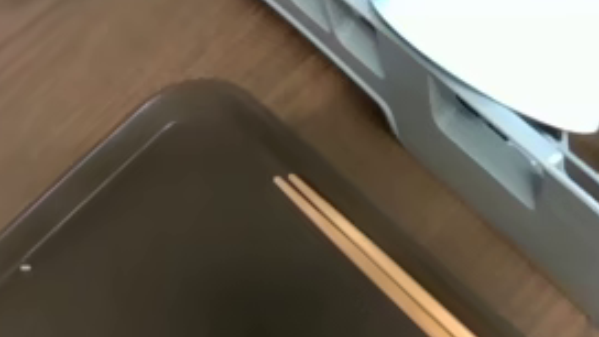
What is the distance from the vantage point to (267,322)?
0.357 m

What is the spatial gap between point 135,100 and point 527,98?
26.0 cm

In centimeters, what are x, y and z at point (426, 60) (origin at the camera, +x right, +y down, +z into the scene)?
(5.0, -4.2, 28.3)

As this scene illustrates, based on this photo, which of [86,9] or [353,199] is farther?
[86,9]

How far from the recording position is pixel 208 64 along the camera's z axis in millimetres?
444

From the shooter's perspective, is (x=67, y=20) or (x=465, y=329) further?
(x=67, y=20)

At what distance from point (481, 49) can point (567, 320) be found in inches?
5.42

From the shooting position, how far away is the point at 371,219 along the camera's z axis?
0.363m

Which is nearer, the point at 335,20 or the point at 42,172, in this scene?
the point at 335,20

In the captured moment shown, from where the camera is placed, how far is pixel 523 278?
1.092ft

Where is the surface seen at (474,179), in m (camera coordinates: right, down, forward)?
(0.081, 0.005, 0.326)

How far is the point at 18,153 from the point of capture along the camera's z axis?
0.456 metres

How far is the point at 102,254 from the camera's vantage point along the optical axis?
403mm

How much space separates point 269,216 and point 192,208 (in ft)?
0.151

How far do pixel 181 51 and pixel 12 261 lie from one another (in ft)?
0.519

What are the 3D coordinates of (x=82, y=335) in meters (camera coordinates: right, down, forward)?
(-0.114, 0.089, 0.384)

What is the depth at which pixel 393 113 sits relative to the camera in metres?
0.359

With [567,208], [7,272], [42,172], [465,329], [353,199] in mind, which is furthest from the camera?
[42,172]

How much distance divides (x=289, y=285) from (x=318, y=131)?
3.55 inches

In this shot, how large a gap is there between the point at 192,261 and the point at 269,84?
0.113 metres

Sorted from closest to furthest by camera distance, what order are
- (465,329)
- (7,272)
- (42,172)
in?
1. (465,329)
2. (7,272)
3. (42,172)

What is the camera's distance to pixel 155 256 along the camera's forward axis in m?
0.393

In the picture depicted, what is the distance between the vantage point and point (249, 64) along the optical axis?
0.435m
